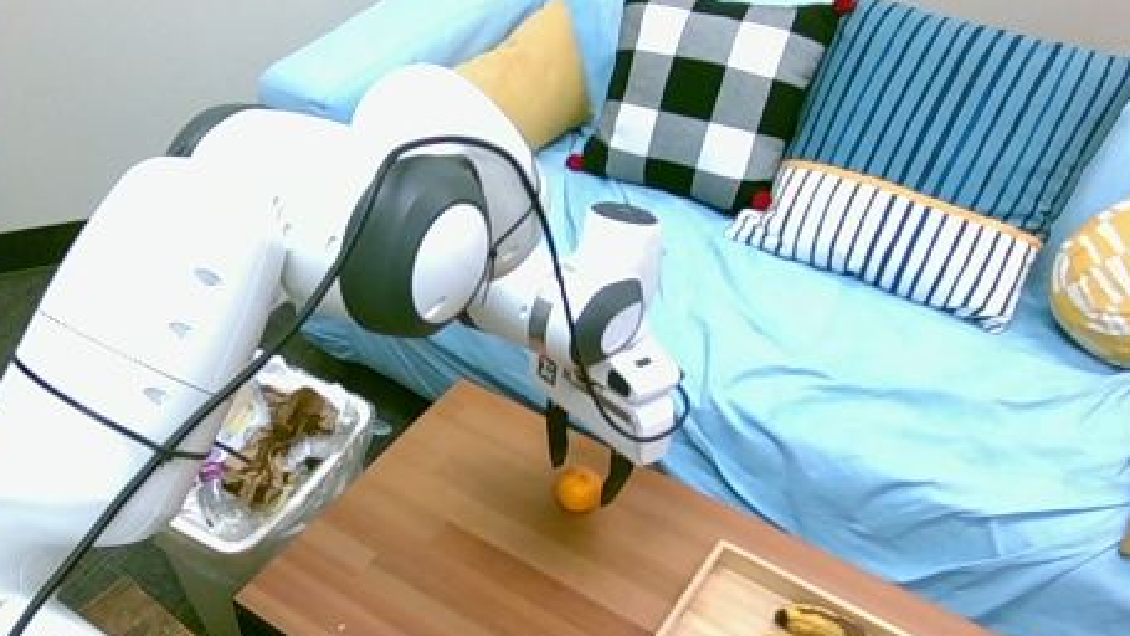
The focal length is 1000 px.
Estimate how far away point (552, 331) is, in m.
0.931
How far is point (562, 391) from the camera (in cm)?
113.9
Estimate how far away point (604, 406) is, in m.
1.083
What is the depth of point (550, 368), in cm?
114.5
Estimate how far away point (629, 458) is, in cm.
111.3
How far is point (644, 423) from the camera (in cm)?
102.9
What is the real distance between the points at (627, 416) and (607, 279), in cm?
18.3
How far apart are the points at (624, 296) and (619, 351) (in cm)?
5.6
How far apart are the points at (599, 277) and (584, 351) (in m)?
0.071
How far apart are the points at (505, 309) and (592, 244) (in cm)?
10.2
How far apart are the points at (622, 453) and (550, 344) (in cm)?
21.1
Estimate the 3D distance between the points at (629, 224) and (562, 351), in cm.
13.8
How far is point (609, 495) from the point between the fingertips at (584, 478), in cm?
5.1
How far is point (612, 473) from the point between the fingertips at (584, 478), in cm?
7.1
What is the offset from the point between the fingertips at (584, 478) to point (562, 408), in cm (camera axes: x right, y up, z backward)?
-3.0, 8.2, 3.0
